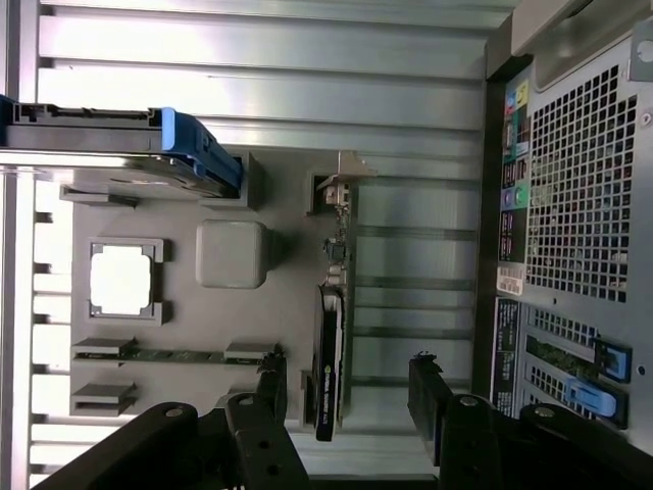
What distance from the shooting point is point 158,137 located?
0.158m

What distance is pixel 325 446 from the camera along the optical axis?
0.322 m

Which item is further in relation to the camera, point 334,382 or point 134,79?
point 134,79

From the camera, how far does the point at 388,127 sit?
0.314 m

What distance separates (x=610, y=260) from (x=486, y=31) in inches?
8.52

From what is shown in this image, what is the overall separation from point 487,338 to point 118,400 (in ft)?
0.902

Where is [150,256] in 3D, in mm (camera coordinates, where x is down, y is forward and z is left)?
(5, 296, 129)

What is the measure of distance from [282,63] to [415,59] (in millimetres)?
104

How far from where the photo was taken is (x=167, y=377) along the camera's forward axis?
310 millimetres

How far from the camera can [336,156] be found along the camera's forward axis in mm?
311

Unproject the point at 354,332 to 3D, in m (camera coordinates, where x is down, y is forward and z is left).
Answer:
(0.065, 0.320, -0.023)

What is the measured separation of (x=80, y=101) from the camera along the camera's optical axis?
0.312m

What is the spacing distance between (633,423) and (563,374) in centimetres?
7.1

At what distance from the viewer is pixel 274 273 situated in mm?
311

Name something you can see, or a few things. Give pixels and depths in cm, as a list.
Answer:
- plain grey rounded block [234,254]: 16.9 cm

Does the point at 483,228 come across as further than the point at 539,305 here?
Yes

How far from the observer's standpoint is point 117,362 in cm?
28.2
